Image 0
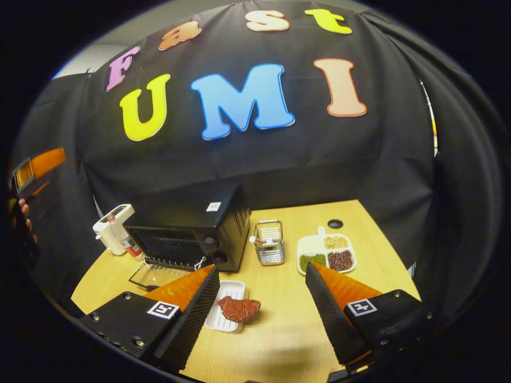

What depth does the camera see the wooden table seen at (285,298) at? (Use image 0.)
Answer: 305 millimeters
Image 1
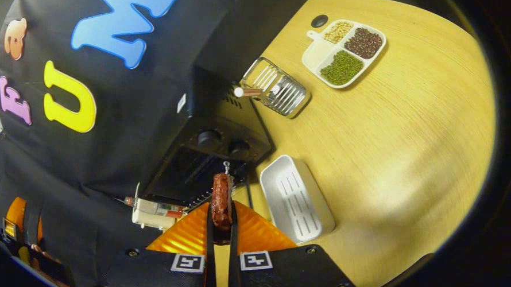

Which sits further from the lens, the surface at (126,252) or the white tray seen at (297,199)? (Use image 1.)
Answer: the white tray seen at (297,199)
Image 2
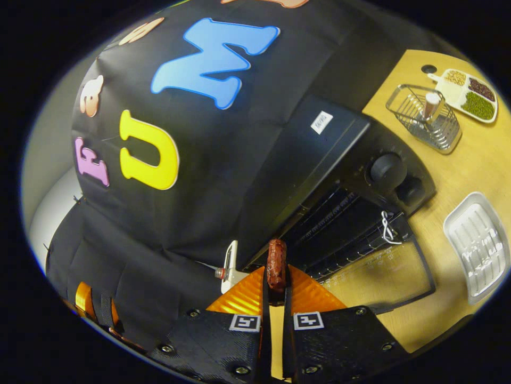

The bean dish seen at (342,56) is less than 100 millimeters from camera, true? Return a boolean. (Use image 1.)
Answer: false
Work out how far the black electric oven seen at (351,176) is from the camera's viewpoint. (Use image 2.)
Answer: 137 millimeters
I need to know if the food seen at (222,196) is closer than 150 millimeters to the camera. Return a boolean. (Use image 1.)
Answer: true
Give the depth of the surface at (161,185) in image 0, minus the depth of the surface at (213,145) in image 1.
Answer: 377 millimeters
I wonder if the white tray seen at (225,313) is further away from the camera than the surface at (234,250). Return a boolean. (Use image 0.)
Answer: false
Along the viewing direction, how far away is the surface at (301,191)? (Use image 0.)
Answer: 611 millimeters
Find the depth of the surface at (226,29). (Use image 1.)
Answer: 407 millimeters
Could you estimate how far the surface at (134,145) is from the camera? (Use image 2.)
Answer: 472 millimeters
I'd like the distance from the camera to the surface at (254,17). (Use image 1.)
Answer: 393 millimeters
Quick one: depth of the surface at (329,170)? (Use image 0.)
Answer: 563 millimeters
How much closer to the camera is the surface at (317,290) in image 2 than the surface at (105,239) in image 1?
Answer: 618 millimeters
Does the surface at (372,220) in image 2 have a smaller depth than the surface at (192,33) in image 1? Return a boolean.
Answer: true
